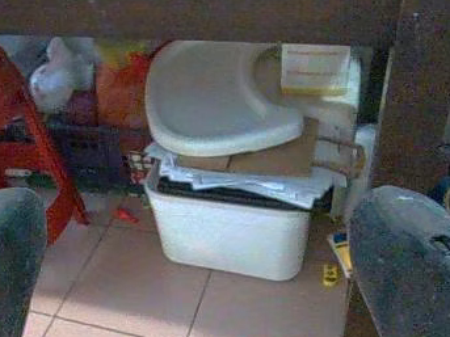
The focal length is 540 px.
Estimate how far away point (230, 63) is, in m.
1.088
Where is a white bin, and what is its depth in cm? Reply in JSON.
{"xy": [211, 234], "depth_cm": 99.1}
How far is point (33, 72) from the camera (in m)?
1.165
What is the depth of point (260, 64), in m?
1.095
